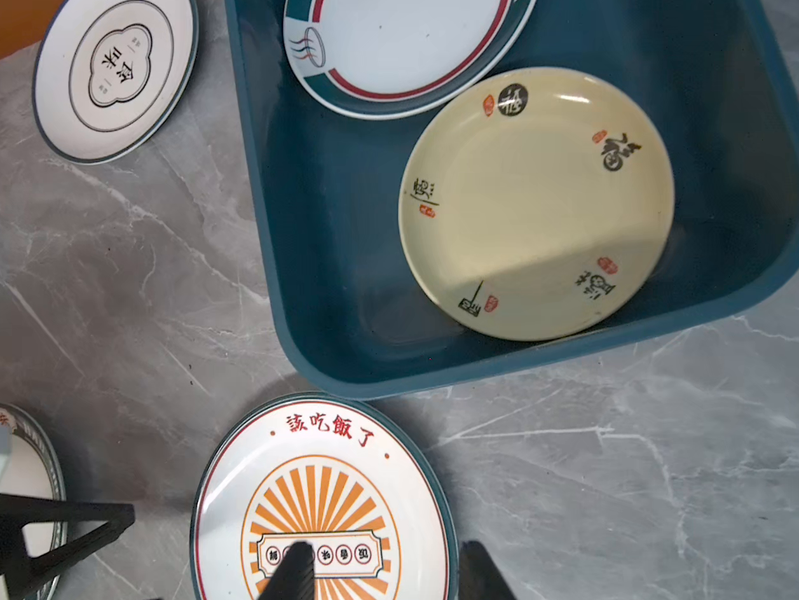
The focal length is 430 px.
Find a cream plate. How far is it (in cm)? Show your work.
Pixel: (536, 199)
Endpoints: (408, 161), (663, 246)
Apparent span = √((663 - 408)² + (246 - 161)²) = 269 px
Physical span ≈ 15.3 cm
Distance from the camera = focal length × physical span / apparent span = 430 × 15.3 / 269 = 24.5 cm
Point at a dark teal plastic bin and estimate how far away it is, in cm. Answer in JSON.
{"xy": [650, 19], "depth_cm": 24.5}
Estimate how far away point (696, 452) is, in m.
0.23
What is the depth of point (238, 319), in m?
0.32
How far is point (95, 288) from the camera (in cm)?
36.7
